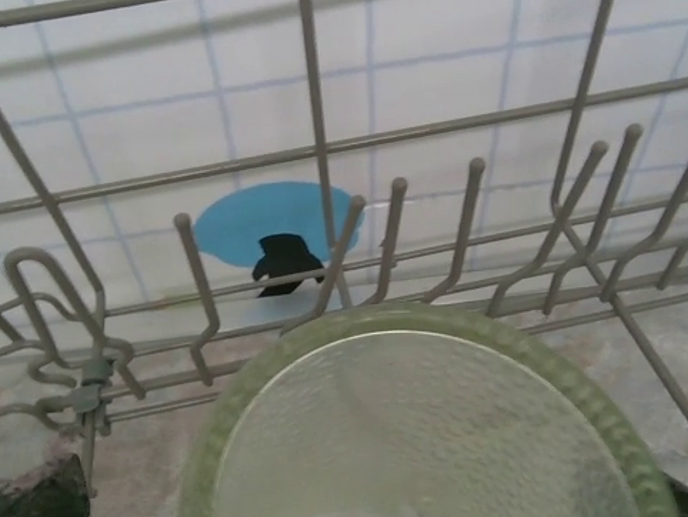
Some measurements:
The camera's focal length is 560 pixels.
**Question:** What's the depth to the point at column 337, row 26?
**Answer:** 229 mm

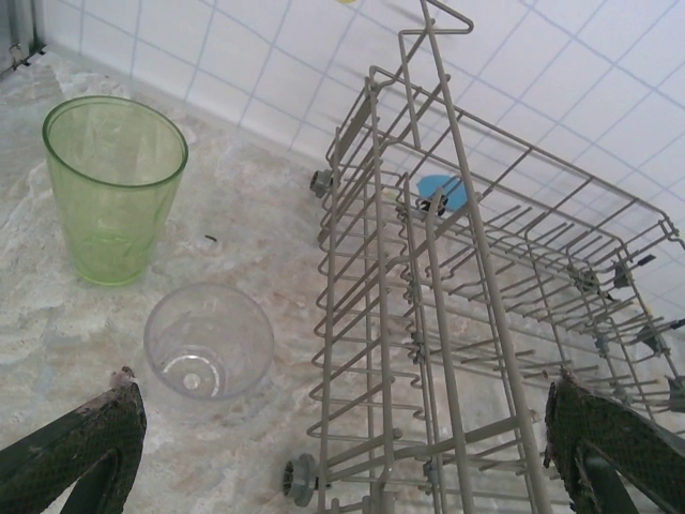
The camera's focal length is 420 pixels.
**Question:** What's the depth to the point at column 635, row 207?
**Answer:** 607 mm

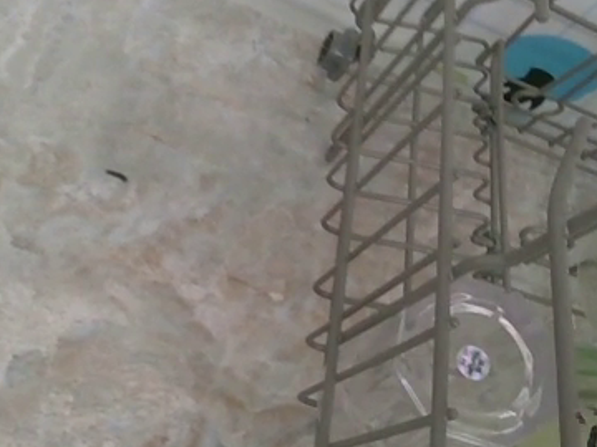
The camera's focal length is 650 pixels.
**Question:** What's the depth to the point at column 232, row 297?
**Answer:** 360 mm

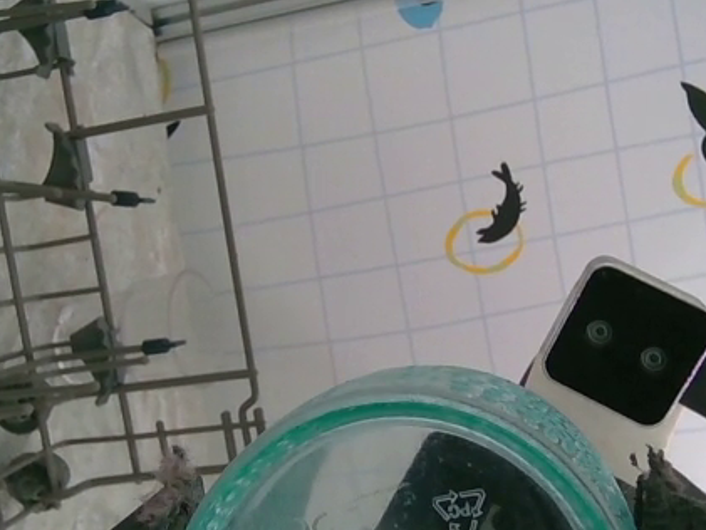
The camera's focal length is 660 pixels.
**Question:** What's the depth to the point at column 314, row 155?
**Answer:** 718 mm

